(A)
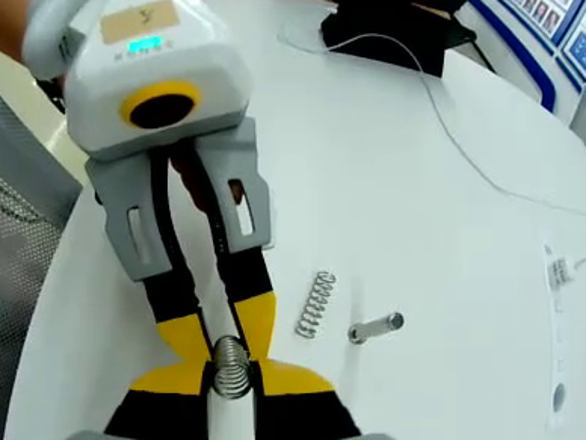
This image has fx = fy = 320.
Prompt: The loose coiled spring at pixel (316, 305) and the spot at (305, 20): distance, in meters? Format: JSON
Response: {"answer_m": 0.460}

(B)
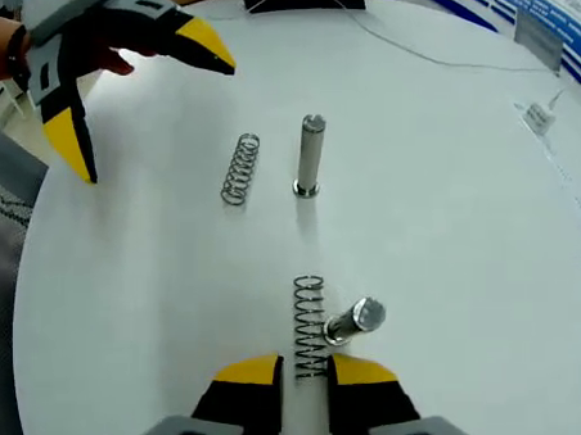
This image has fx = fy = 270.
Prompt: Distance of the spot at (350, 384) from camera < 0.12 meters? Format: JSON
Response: {"answer": true}

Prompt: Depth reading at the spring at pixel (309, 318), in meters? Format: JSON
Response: {"answer_m": 0.135}

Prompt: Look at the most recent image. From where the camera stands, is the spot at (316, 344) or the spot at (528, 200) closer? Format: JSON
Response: {"answer": "spot at (316, 344)"}

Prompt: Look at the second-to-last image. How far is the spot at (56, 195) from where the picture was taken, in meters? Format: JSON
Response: {"answer_m": 0.214}

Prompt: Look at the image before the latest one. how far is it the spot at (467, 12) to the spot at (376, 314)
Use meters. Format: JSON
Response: {"answer_m": 4.228}

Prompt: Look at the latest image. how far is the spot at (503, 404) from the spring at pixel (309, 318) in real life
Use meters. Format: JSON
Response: {"answer_m": 0.146}

